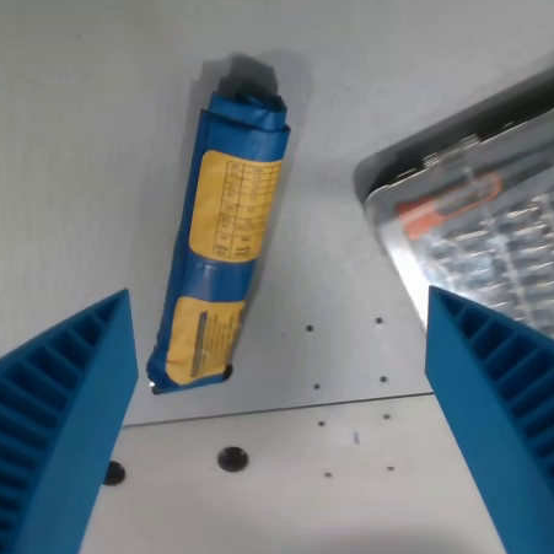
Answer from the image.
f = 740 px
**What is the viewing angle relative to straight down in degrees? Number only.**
25

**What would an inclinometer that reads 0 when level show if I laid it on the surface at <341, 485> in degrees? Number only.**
0

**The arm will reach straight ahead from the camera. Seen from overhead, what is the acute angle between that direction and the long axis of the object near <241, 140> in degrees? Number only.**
15

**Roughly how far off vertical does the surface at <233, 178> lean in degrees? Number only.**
87

